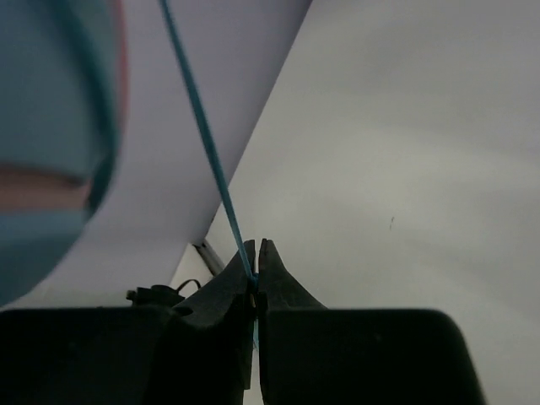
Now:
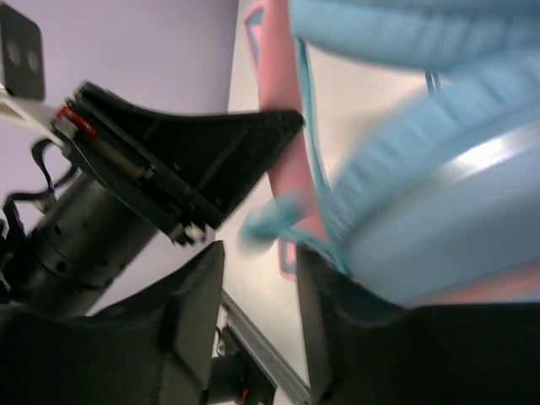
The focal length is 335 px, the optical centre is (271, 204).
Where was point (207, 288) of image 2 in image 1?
on the gripper
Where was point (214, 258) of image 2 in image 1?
on the gripper
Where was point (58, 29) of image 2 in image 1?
out of view
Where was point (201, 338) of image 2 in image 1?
on the gripper
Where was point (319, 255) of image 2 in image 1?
on the gripper
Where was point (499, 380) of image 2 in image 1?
on the gripper
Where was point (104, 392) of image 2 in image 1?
on the gripper
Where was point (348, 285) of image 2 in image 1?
on the gripper
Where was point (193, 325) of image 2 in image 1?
on the gripper
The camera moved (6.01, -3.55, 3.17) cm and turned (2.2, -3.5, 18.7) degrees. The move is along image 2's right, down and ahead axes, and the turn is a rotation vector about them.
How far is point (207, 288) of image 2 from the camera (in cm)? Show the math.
Same point in image 1: it moves with the camera, so can't triangulate
Depth ≈ 10.7 cm
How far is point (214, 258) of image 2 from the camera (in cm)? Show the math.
Same point in image 1: it moves with the camera, so can't triangulate
Depth ≈ 12.2 cm
